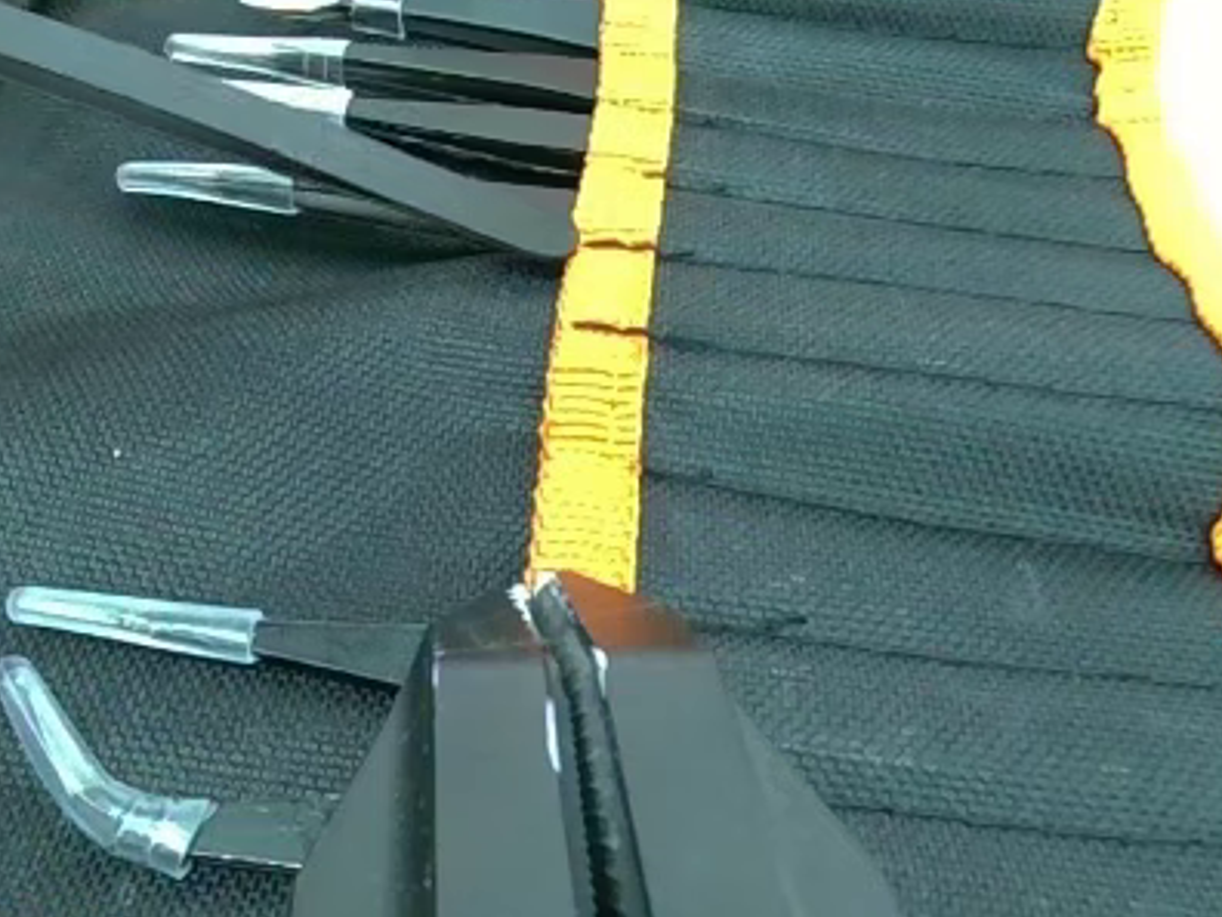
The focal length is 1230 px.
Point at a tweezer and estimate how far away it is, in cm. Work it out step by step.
Location: (538, 81)
Endpoints: (167, 50), (595, 85)
Size in the image = sqrt((595 - 167)^2 + (85 - 50)^2) = 429 px
Real size: about 6.0 cm
Distance = focal length * real size / size in the image = 1230 * 6.0 / 429 = 17.2 cm
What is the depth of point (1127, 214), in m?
0.146
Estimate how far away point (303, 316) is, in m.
0.133
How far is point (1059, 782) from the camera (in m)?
0.104
